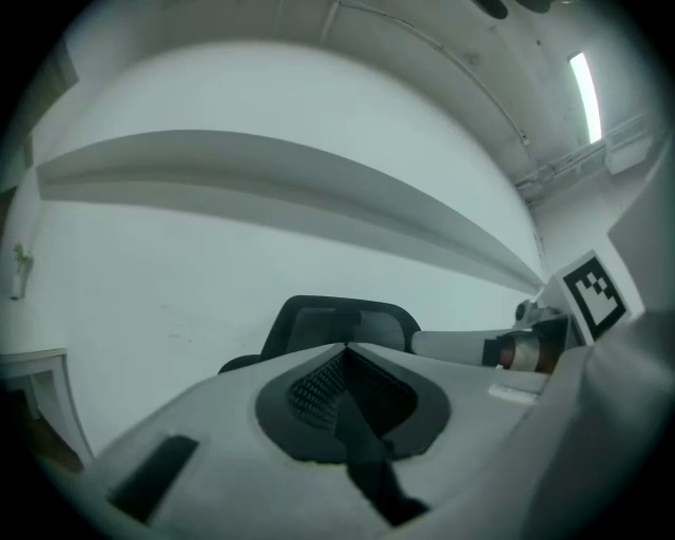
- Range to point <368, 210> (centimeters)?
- Approx. 50.6 cm
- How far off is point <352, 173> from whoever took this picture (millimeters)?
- Approx. 369 mm
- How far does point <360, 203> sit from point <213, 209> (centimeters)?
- Approx. 43.0 cm
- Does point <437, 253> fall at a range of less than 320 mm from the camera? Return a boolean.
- False
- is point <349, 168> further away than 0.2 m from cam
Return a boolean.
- True
